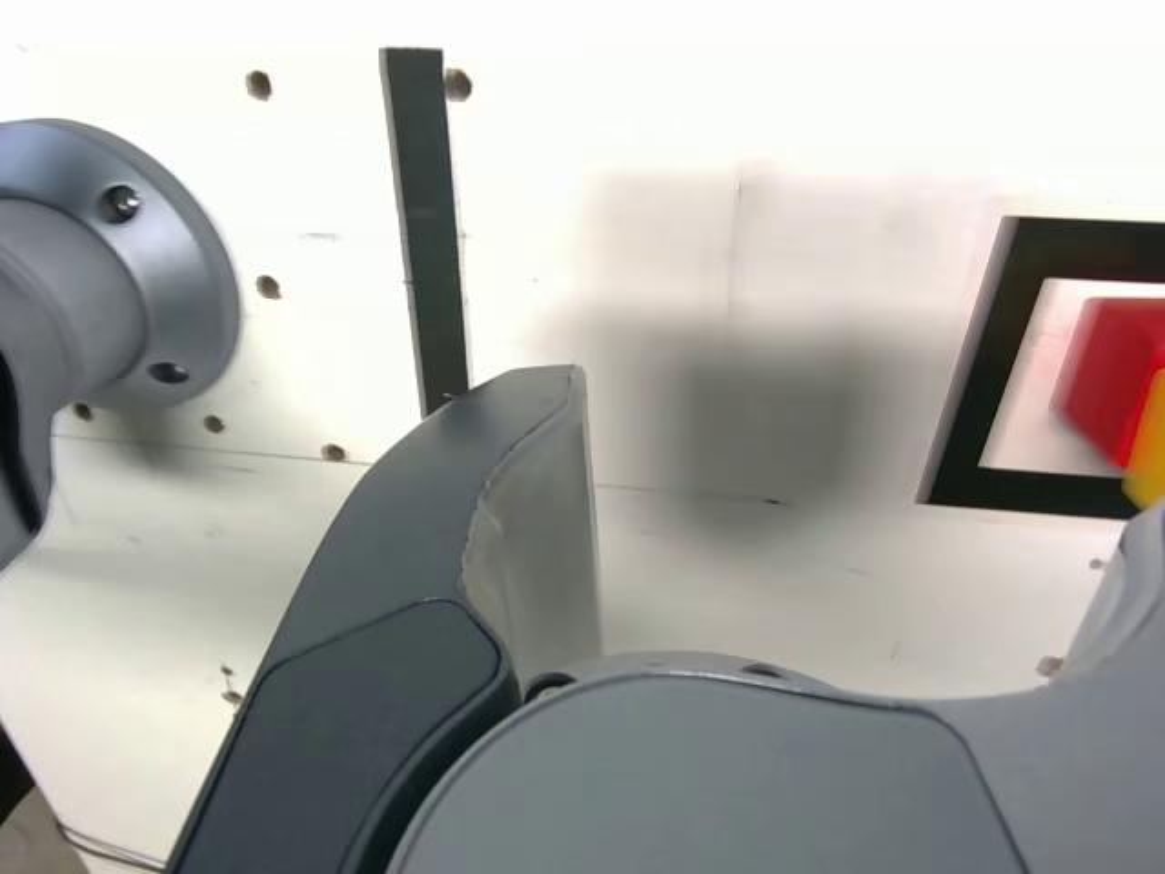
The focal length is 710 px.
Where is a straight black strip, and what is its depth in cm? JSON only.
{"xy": [410, 73], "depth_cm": 21.4}
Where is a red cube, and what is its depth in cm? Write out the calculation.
Location: (1114, 359)
Edges: (1088, 440), (1136, 298)
Apparent span = √((1136 - 1088)² + (440 - 298)²) = 150 px
True span ≈ 4.5 cm
Depth = focal length · true span / apparent span = 710 · 4.5 / 150 = 21.3 cm
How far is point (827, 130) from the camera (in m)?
0.208
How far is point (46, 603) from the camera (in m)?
0.361
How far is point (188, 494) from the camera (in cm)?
31.1
